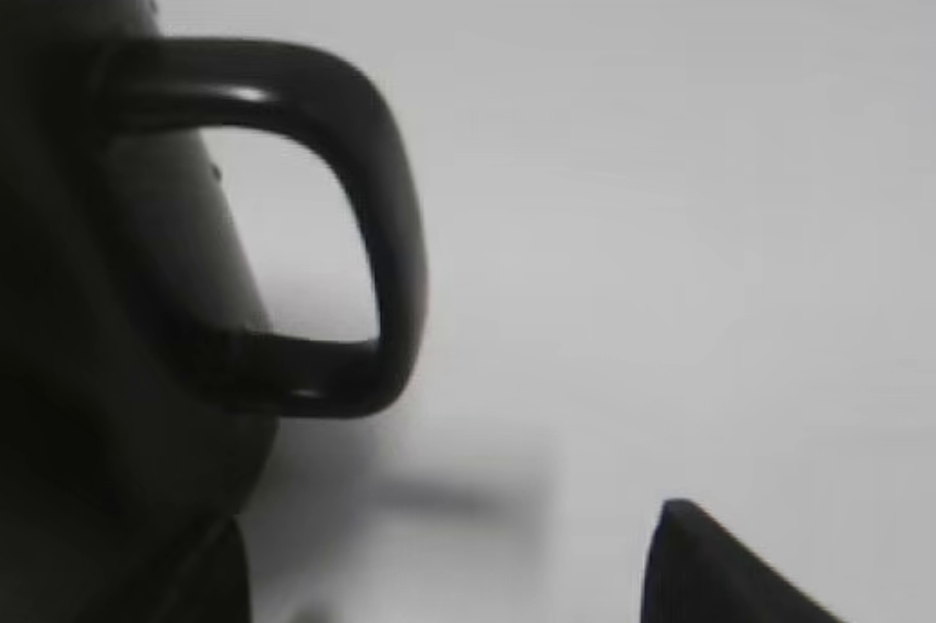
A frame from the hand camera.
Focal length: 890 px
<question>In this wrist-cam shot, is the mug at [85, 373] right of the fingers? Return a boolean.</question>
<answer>false</answer>
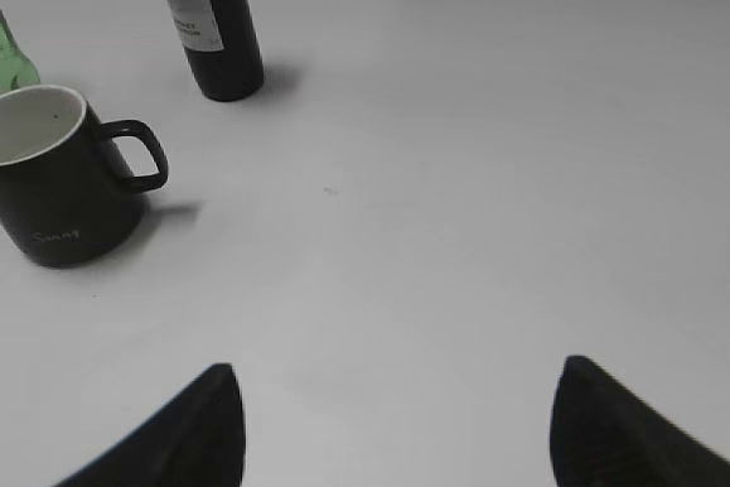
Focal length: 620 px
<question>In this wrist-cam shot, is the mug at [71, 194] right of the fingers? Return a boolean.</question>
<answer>false</answer>
